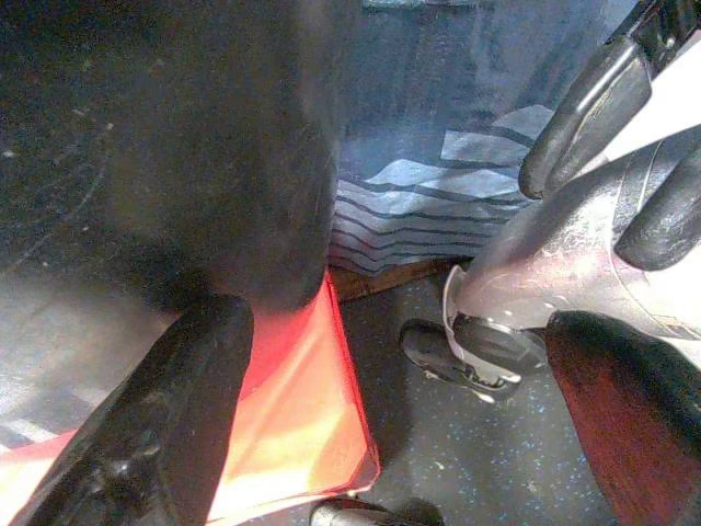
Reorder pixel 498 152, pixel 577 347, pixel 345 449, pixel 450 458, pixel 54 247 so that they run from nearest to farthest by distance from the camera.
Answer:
1. pixel 54 247
2. pixel 577 347
3. pixel 345 449
4. pixel 498 152
5. pixel 450 458

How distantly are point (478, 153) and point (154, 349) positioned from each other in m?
0.425

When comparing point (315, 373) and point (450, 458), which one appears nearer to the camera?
point (315, 373)

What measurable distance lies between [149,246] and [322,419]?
0.217 metres

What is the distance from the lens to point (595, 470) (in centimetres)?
8.1

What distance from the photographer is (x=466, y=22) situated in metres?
0.310

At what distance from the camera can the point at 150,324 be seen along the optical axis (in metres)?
0.093

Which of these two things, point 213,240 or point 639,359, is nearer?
point 639,359

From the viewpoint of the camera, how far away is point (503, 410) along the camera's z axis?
26.15 inches

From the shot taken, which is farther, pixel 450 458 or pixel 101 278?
pixel 450 458

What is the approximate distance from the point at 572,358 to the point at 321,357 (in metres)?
0.207

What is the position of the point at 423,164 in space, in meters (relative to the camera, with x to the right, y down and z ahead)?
(0.069, -0.094, 0.440)

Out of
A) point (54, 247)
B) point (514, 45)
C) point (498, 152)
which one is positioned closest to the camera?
point (54, 247)

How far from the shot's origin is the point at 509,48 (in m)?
0.342

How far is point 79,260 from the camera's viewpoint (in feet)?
0.225

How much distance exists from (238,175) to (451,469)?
65.3cm

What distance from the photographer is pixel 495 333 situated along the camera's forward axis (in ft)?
1.165

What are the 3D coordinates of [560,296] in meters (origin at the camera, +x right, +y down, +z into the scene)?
(0.114, 0.020, 0.246)

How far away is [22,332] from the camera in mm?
76

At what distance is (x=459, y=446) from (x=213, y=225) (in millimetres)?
648

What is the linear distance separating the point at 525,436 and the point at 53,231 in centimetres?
70.7

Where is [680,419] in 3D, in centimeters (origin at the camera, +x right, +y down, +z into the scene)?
(4.6, 2.2, 6.2)

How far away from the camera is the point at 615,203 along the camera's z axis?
19.4 centimetres
